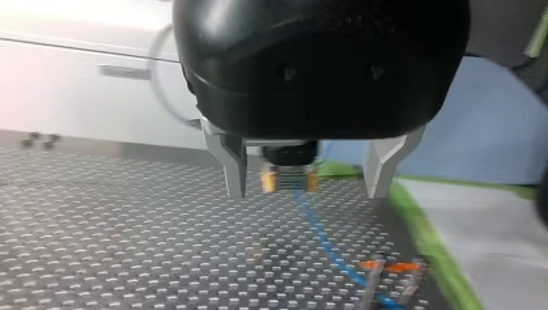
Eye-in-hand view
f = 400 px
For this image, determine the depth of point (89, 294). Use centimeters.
37.2 cm
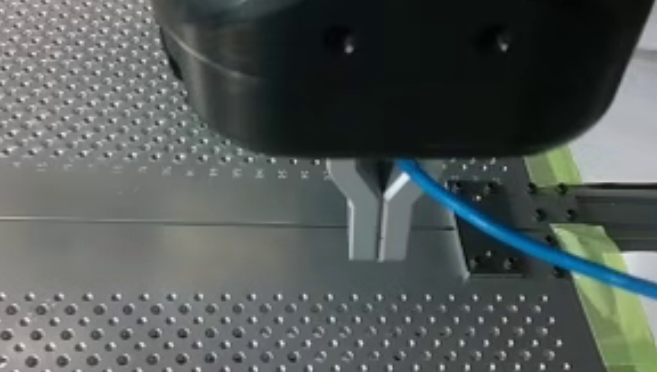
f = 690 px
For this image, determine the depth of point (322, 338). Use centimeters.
51.6 cm
